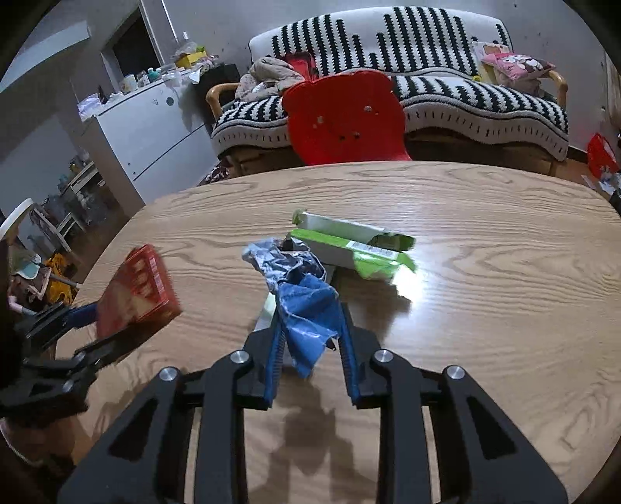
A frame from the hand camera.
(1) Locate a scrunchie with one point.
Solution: I don't see any scrunchie in this image.
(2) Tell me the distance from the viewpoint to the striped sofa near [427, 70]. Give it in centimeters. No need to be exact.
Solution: 84 cm
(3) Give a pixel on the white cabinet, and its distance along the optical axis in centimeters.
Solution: [148, 132], 101 cm
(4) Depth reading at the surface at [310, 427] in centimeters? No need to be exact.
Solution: 14 cm
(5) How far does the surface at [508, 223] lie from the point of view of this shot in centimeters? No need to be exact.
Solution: 21 cm
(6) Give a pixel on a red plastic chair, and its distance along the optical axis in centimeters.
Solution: [342, 116], 59 cm
